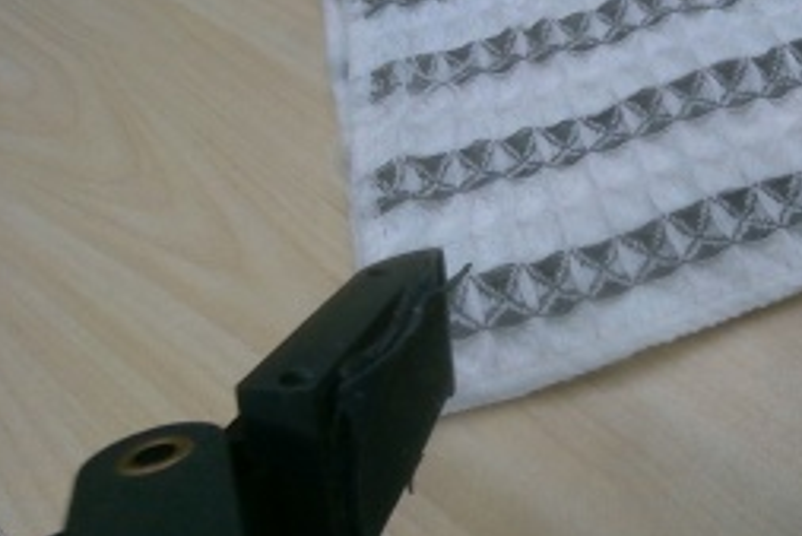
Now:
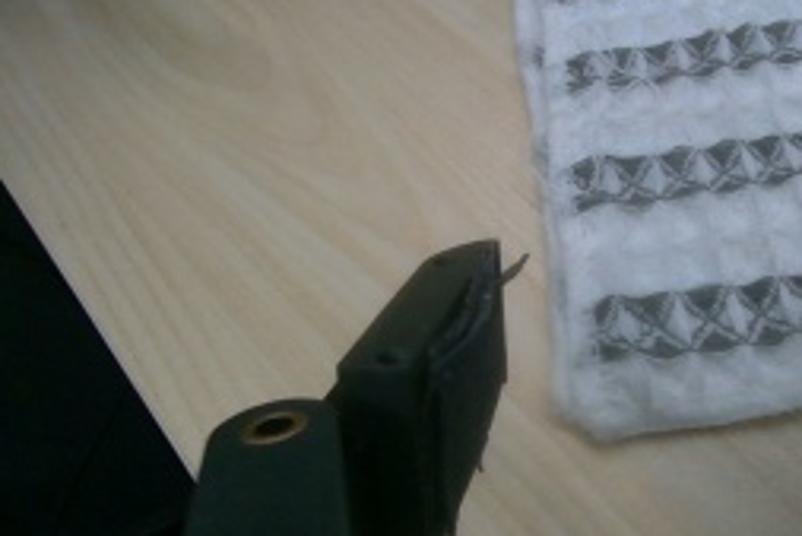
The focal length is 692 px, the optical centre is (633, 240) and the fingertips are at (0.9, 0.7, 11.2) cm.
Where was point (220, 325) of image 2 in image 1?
[25, 369]
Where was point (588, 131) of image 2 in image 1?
[390, 136]
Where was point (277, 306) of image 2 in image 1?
[85, 343]
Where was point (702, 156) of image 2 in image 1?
[499, 147]
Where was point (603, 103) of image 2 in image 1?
[405, 107]
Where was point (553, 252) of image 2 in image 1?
[356, 253]
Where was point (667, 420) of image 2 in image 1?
[466, 398]
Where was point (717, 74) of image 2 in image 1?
[515, 68]
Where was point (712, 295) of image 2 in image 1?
[505, 275]
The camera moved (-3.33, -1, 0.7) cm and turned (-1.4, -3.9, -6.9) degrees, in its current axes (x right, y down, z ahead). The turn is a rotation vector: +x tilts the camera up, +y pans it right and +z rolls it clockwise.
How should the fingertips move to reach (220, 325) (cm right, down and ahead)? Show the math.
In image 1: (25, 369)
Lens distortion: small
Corrected for the turn = (25, 369) rotated by (1.4, 3.9, 6.9) degrees = (96, 278)
Shift in x = 96 − 220 = -124 px
Pixels from centre = 96 − 633 = -537 px
Depth = (focal length × move right − pixels from centre × move ahead) / shift = (692 × (-3.33) − (-537) × 0.7) / (-124) = (-2304.36 − (-375.9)) / (-124) = -1928.46 / (-124) = 15.6 cm
Right of the camera = (x − centre x) × depth / focal length = (220 − 633) × 15.6 / 692 = -9.3 cm
Down from the camera = (y − centre y) × depth / focal length = (325 − 240) × 15.6 / 692 = 1.9 cm
Offset = (right, down, depth) − fingertips = (-9.3, 1.9, 15.6) − (0.9, 0.7, 11.2) = (-10.2, 1.2, 4.4) cm
Between the fingers? no
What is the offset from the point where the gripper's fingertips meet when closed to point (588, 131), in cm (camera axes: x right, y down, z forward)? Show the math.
In image 1: (390, 136)
Lens distortion: small
Corrected for the turn = (390, 136) rotated by (1.4, 3.9, 6.9) degrees = (456, 96)
Shift in x = 456 − 588 = -132 px
Pixels from centre = 456 − 633 = -177 px
Depth = (focal length × move right − pixels from centre × move ahead) / shift = (692 × (-3.33) − (-177) × 0.7) / (-132) = (-2304.36 − (-123.9)) / (-132) = -2180.46 / (-132) = 16.5 cm
Right of the camera = (x − centre x) × depth / focal length = (588 − 633) × 16.5 / 692 = -1.1 cm
Down from the camera = (y − centre y) × depth / focal length = (131 − 240) × 16.5 / 692 = -2.6 cm
Offset = (right, down, depth) − fingertips = (-1.1, -2.6, 16.5) − (0.9, 0.7, 11.2) = (-2.0, -3.3, 5.3) cm
Between the fingers? no
